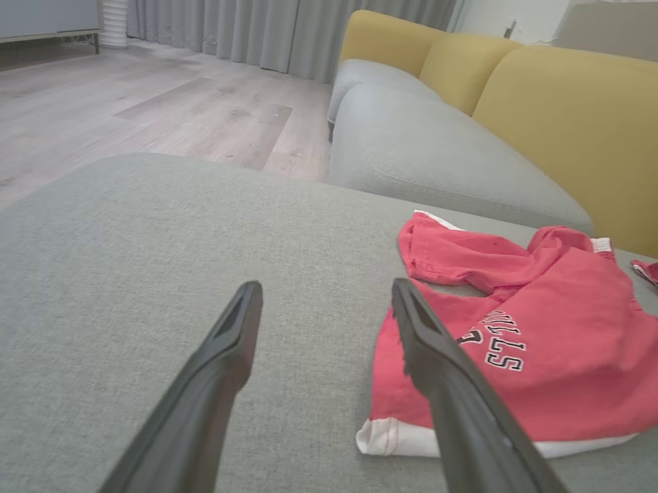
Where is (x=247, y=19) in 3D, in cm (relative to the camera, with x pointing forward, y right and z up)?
(330.8, -80.2, 223.0)

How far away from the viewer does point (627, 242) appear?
28.07 inches

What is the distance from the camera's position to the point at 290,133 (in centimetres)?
188.8

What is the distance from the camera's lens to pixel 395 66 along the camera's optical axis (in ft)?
8.78

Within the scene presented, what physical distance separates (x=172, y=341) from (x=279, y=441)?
91mm

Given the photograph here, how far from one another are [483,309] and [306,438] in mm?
177

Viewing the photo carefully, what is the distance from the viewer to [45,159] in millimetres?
1069

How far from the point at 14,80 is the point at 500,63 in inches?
92.87

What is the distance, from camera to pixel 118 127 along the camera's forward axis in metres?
1.41

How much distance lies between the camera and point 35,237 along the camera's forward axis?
10.46 inches

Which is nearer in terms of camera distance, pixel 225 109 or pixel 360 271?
pixel 360 271

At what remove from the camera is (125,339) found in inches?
7.90

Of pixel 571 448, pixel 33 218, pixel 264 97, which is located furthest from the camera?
pixel 264 97

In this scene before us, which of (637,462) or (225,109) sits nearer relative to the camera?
(637,462)

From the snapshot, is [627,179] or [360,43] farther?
[360,43]

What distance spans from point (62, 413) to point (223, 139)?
5.101 ft

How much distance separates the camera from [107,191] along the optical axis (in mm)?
341

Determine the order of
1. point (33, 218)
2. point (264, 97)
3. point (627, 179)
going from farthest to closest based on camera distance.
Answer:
point (264, 97), point (627, 179), point (33, 218)

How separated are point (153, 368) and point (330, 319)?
0.12 m

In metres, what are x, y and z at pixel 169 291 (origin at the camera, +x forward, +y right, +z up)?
(0.238, -0.115, -0.032)

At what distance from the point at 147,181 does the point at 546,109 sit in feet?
3.96

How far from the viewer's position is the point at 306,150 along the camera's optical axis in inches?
66.98

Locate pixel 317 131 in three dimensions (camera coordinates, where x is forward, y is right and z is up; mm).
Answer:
(2004, -71, 678)
